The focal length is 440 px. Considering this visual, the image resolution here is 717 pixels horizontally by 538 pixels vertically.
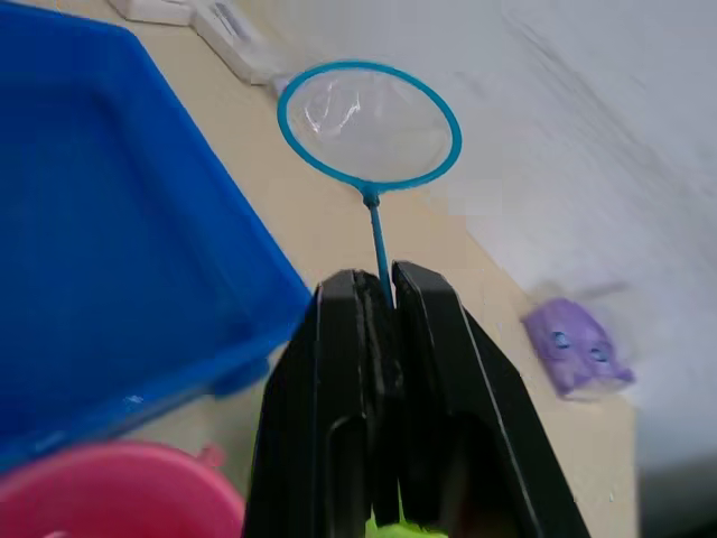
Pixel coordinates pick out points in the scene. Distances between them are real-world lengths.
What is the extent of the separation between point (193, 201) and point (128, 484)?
0.669 feet

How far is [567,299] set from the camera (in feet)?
1.820

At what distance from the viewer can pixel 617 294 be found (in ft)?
1.893

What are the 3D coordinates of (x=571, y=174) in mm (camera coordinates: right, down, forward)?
(272, -117, 555)

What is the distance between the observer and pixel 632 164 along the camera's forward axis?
0.518 m

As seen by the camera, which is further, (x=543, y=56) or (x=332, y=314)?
(x=543, y=56)

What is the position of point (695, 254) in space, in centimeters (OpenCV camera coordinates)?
(40.5, -1.4, 52.0)

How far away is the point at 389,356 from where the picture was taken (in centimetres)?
6.8

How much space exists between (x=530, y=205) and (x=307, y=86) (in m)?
0.486

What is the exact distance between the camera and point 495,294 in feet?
1.854

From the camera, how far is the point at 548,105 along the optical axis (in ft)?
1.770

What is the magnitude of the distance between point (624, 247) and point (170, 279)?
1.755 ft

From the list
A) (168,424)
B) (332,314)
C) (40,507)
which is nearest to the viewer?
(332,314)

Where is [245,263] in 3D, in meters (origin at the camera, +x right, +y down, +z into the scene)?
(-0.077, -0.002, 0.298)

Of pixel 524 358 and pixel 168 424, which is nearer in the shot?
pixel 168 424

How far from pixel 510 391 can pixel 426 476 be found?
17 mm

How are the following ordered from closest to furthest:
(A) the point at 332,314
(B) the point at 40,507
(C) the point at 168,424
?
(A) the point at 332,314, (B) the point at 40,507, (C) the point at 168,424

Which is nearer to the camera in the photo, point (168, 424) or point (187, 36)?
point (168, 424)

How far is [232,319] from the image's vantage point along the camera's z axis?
11.90 inches

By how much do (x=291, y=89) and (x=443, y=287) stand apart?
13.3 cm

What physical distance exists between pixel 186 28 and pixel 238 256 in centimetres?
39.6

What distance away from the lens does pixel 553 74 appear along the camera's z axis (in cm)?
52.4

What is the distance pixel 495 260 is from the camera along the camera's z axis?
2.082 feet
